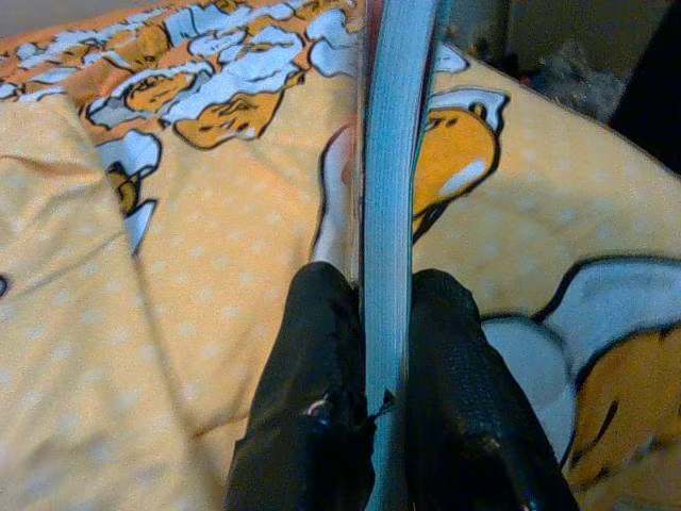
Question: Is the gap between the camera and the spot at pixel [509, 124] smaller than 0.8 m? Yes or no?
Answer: yes

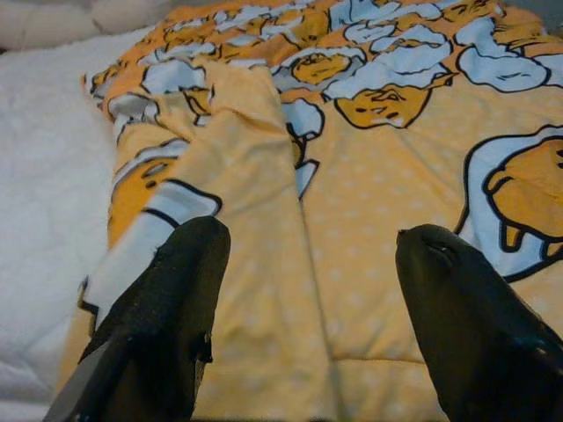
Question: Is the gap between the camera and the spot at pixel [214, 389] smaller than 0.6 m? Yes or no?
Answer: yes

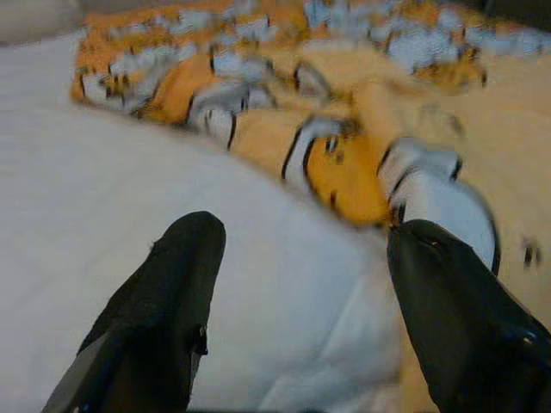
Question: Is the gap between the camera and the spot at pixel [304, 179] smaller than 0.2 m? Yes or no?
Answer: no

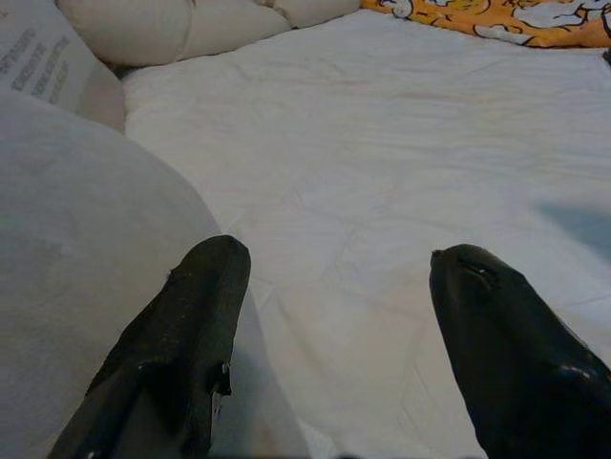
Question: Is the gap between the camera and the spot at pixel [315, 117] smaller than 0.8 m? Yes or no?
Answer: yes

